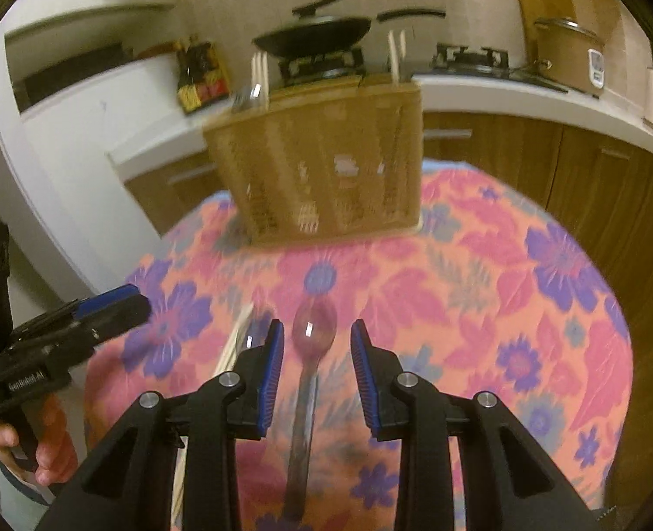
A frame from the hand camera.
(1) Estimate the camera's range to pixel (174, 295).
Solution: Approx. 266 mm.
(2) Estimate the camera's range to pixel (323, 119).
Solution: Approx. 180 mm.
(3) Estimate the camera's range to pixel (219, 225).
Solution: Approx. 341 mm.
(4) Estimate the camera's range to pixel (278, 166).
Solution: Approx. 212 mm.
(5) Estimate the camera's range to pixel (177, 389).
Solution: Approx. 188 mm.
(6) Estimate the camera's range to pixel (124, 305).
Solution: Approx. 120 mm.
(7) How far is pixel (258, 426) from me, looking through this camera?
Solution: Approx. 64 mm.
